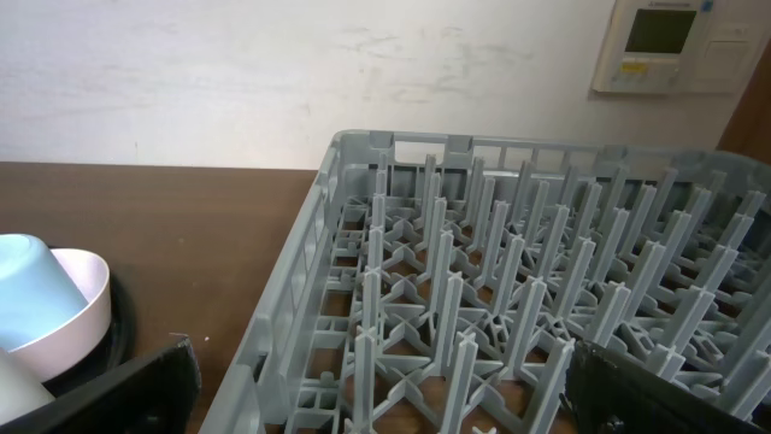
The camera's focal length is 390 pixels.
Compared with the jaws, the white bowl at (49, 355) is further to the left in the image.
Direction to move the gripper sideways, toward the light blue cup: left.
